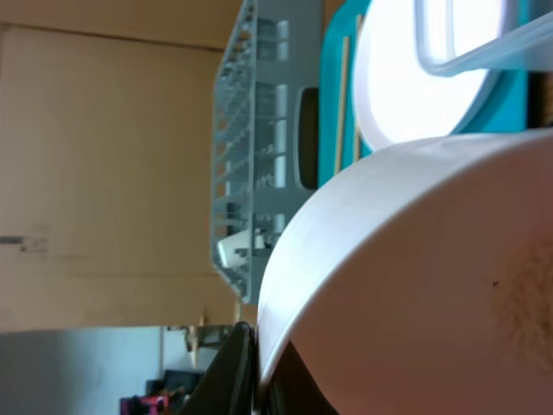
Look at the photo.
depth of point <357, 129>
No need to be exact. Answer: Maybe 0.44 m.
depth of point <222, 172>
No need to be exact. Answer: Maybe 1.01 m.
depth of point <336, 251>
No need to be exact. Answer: Maybe 0.07 m.
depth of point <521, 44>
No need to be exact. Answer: Maybe 0.13 m.
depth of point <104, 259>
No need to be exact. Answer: Maybe 1.06 m.
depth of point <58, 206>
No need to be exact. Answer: Maybe 1.02 m.
